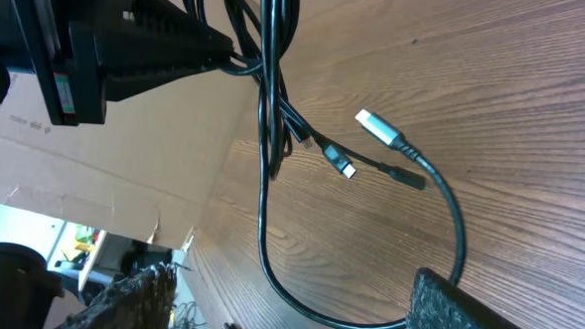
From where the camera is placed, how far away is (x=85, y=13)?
15.4 cm

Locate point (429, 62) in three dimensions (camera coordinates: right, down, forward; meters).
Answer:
(0.204, -0.152, 0.475)

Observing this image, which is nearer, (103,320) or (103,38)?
(103,320)

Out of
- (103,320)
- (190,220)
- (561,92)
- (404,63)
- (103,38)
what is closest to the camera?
(103,320)

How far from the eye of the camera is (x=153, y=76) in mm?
190

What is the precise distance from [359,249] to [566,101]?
289mm

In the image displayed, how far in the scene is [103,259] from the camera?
3381 mm

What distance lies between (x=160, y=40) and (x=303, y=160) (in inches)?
19.27

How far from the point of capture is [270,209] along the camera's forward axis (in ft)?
2.24

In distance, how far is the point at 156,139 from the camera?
0.91 metres

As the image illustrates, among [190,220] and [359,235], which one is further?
[190,220]

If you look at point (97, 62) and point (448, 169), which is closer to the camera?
point (97, 62)

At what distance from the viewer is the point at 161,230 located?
3.090 ft

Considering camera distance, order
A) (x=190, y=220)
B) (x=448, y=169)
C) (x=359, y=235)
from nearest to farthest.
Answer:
(x=448, y=169)
(x=359, y=235)
(x=190, y=220)

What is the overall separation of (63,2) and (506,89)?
41.2 cm

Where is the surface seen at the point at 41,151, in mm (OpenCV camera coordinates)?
(-605, -31, 776)

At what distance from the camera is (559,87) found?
1.051 ft

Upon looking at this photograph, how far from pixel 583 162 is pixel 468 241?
0.408 feet

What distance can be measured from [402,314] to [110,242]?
145.50 inches

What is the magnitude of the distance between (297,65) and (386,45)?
0.32 metres

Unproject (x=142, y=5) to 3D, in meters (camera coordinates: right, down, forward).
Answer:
(-0.089, -0.095, 0.192)

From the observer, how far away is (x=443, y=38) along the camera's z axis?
46.9cm

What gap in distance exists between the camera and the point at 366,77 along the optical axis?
582 millimetres
